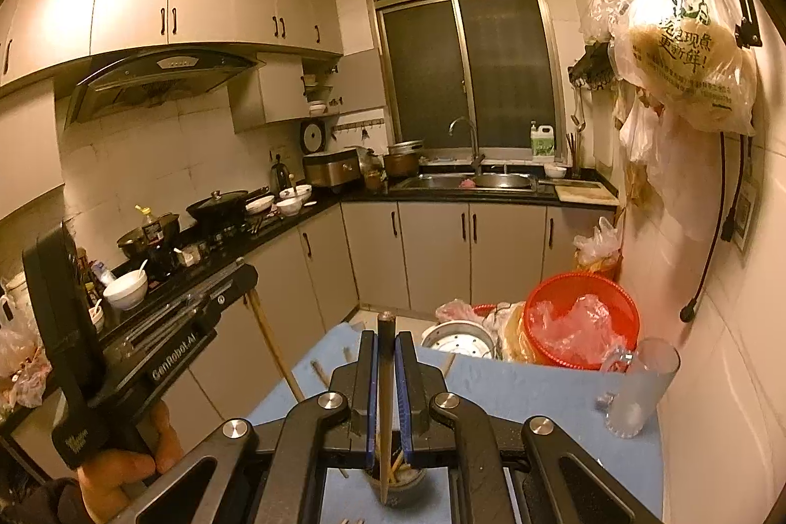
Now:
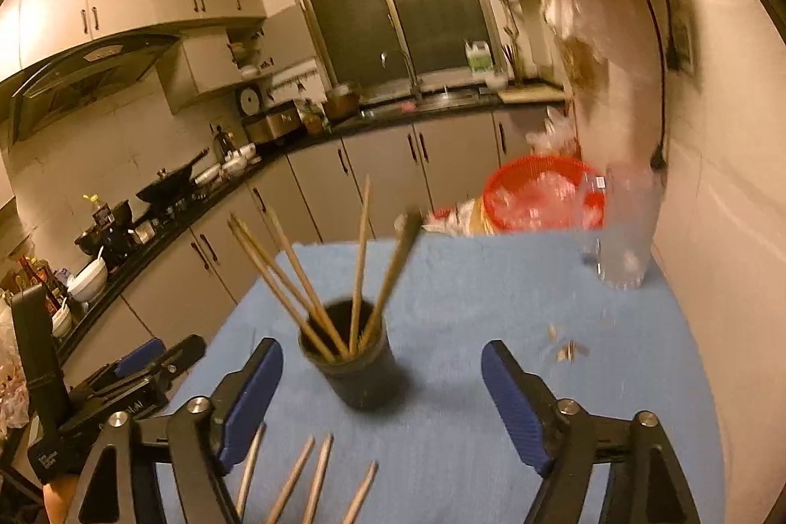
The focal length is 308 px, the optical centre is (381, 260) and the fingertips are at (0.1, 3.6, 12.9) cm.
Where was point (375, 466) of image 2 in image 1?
out of view
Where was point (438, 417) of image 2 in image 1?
[449, 522]
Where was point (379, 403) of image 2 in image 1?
[406, 505]
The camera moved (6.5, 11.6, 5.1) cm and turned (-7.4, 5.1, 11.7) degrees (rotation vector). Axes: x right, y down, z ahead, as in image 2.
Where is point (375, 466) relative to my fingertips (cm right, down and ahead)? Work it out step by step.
Same point in image 1: out of view, so can't triangulate
Depth by eye ≈ 24.3 cm
Right of the camera ≈ -0.6 cm
Down from the camera ≈ 19.5 cm
Offset = (right, down, depth) − fingertips = (-0.6, 19.5, 24.3) − (0.1, 3.6, 12.9) = (-0.7, 15.9, 11.4) cm
Between the fingers? no
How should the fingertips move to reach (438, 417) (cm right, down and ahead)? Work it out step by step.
Same point in image 1: (449, 522)
Lens distortion: too large to triangulate
Depth by eye ≈ 27.3 cm
Right of the camera ≈ 5.7 cm
Down from the camera ≈ 15.6 cm
Offset = (right, down, depth) − fingertips = (5.7, 15.6, 27.3) − (0.1, 3.6, 12.9) = (5.6, 12.0, 14.4) cm
Between the fingers? no
